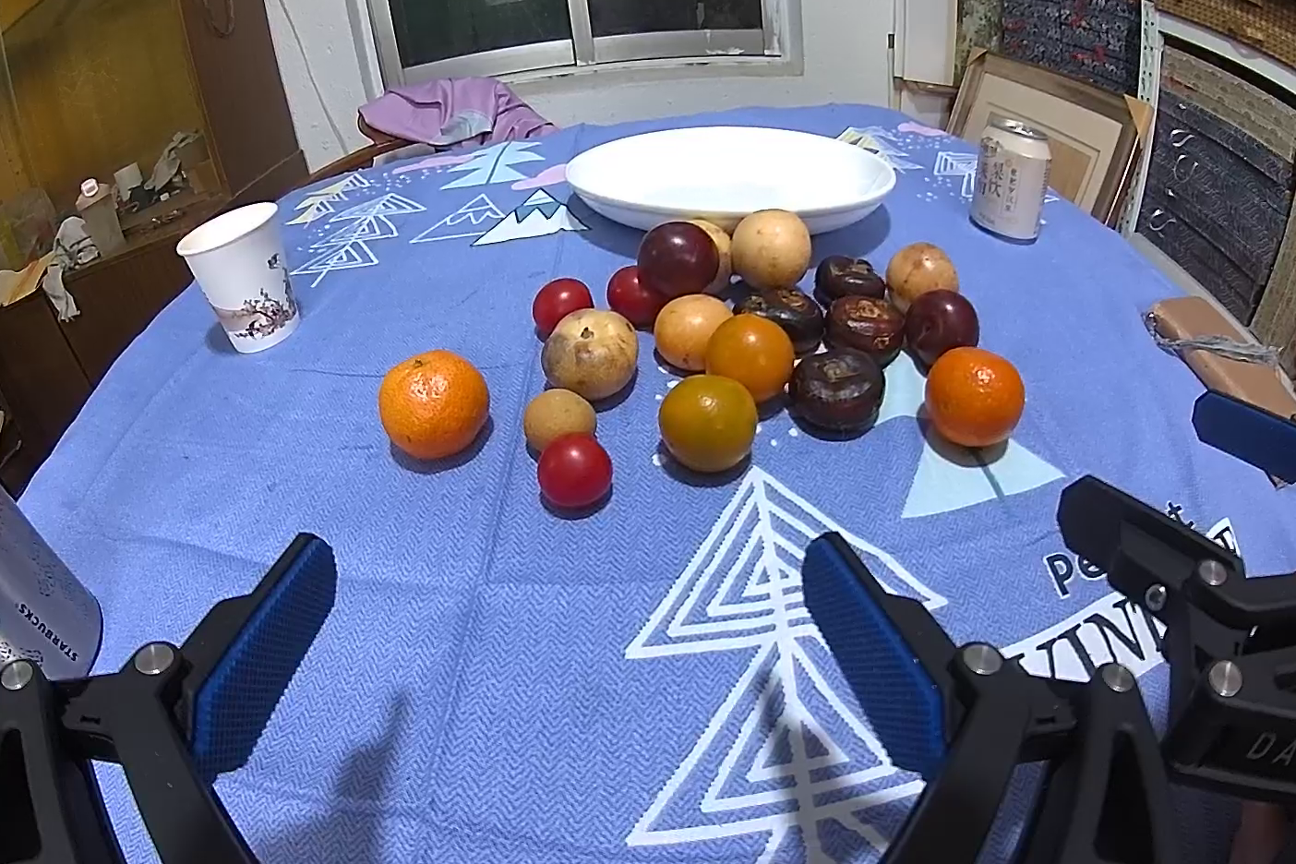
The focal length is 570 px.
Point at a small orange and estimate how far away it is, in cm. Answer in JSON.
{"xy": [435, 395], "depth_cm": 22.1}
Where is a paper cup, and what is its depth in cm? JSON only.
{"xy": [234, 254], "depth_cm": 29.6}
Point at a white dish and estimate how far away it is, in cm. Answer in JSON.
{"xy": [722, 174], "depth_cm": 46.3}
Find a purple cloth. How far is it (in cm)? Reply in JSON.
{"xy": [450, 112], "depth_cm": 109.5}
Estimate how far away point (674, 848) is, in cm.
10.6
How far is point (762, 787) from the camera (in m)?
0.116
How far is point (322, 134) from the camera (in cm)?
135.2
